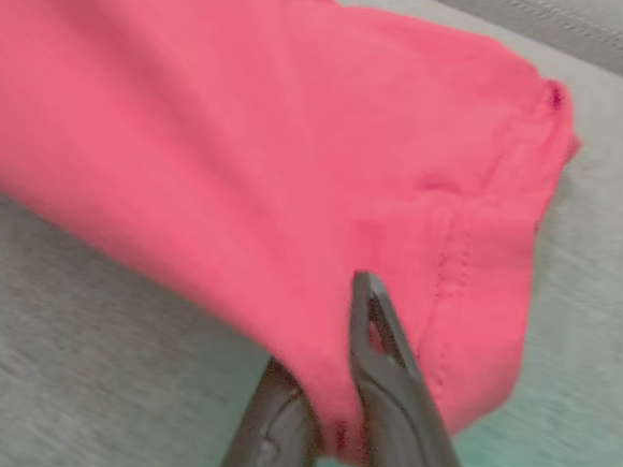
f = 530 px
(1) Need depth of the spot at pixel <214, 113> from the camera. (Unit: centimetres) Return JSON.
Solution: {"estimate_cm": 12.7}
(2) Need depth of the spot at pixel <27, 336> from the camera. (Unit: centimetres) Return JSON.
Solution: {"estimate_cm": 11.7}
(3) Need depth of the spot at pixel <322, 69> from the camera. (Unit: centimetres) Return JSON.
Solution: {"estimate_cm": 16.8}
(4) Need depth of the spot at pixel <515, 25> from the camera. (Unit: centimetres) Return JSON.
Solution: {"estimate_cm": 40.5}
(5) Need depth of the spot at pixel <274, 56> from the camera. (Unit: centimetres) Return JSON.
Solution: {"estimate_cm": 15.1}
(6) Need depth of the spot at pixel <85, 380> from the camera. (Unit: centimetres) Return JSON.
Solution: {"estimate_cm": 11.3}
(7) Estimate the distance that separates the spot at pixel <322, 69> and the spot at pixel <85, 380>. (Unit: centimetres) Return JSON.
Solution: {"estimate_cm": 11.2}
(8) What's the camera depth reading for the spot at pixel <466, 225> in centimetres? Return JSON.
Solution: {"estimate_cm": 13.0}
